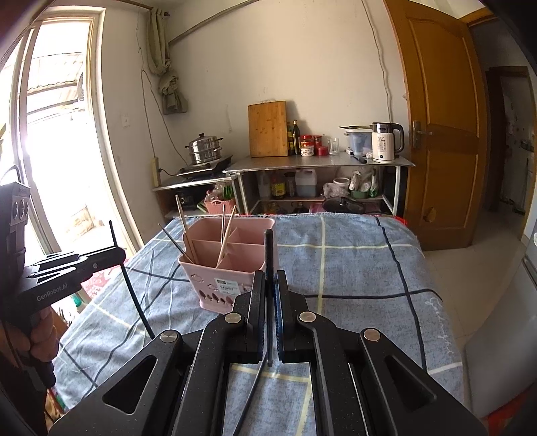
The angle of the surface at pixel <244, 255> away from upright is 11 degrees.
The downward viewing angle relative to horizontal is 26 degrees.
